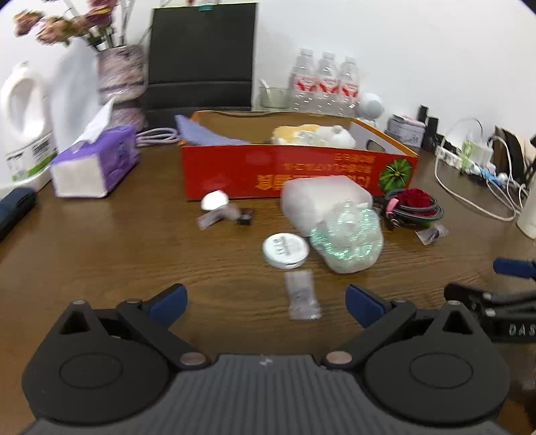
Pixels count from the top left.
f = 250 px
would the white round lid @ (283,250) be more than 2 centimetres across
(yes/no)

yes

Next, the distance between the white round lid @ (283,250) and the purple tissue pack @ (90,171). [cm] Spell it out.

twenty-seven centimetres

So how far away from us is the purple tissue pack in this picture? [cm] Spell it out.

twenty-seven centimetres

